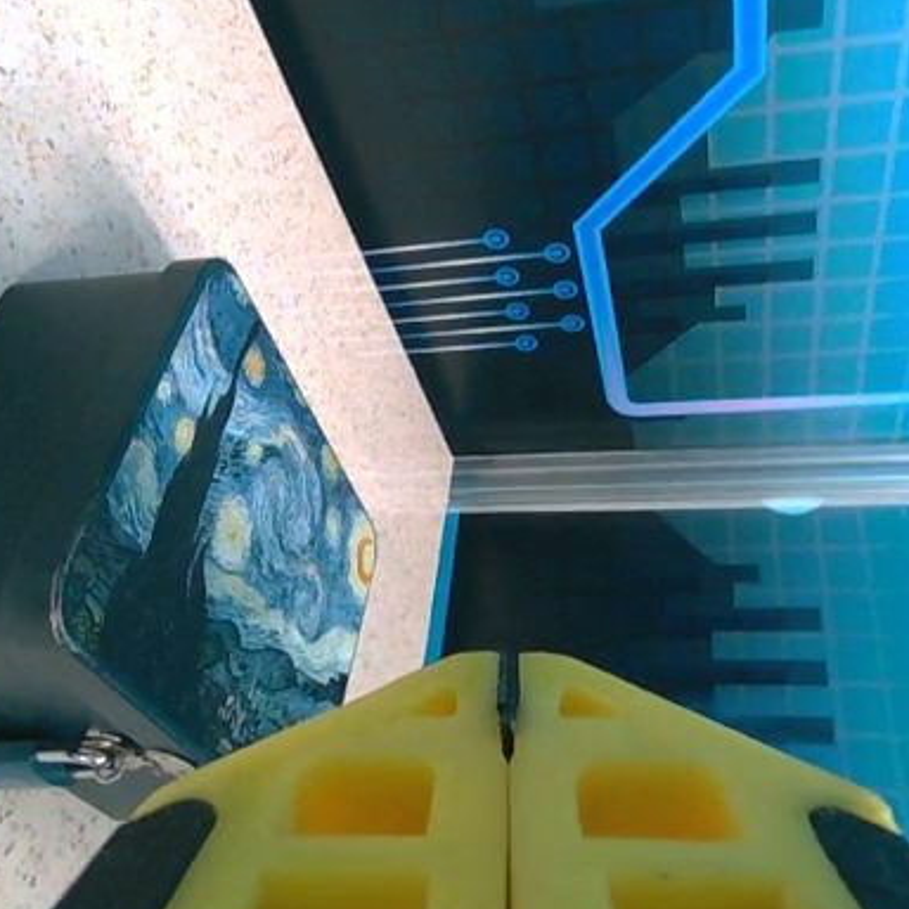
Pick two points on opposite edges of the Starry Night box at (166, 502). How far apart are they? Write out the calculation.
Real size ≈ 14.3 cm
Edges: (8, 740), (272, 344)
Size in pixels = √((272 − 8)² + (740 − 344)²) = 476 px
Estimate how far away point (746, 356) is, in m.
0.708
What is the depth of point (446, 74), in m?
0.534
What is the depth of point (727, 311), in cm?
67.2
